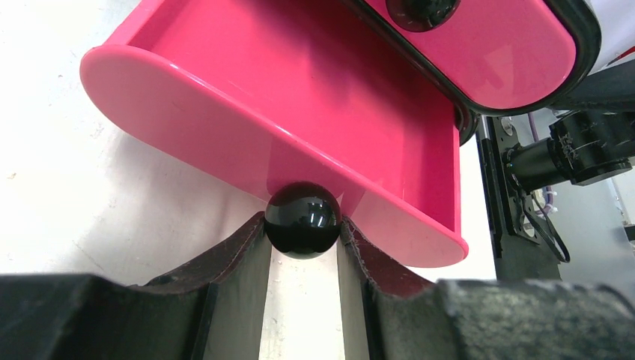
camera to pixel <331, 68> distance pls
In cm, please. 20.8 cm.
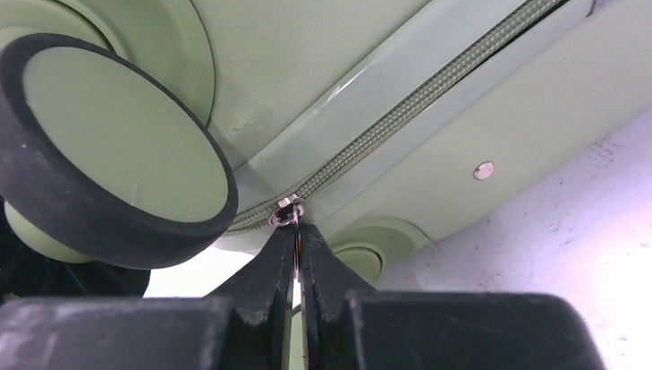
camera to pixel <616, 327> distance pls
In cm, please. 15.9 cm.
